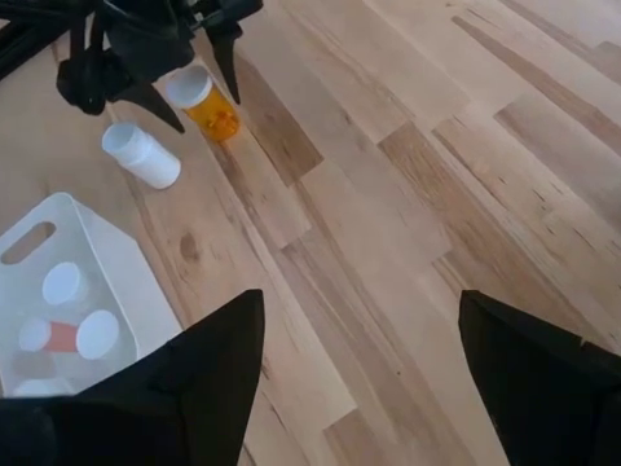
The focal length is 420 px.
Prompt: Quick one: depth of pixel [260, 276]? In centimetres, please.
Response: 36.6

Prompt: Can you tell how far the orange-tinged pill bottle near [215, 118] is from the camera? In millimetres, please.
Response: 407

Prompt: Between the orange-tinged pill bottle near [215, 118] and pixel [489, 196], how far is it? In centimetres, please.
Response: 25.9

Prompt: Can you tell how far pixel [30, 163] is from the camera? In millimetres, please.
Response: 530

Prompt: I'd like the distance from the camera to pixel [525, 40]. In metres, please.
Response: 0.362

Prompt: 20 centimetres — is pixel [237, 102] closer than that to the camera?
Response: No

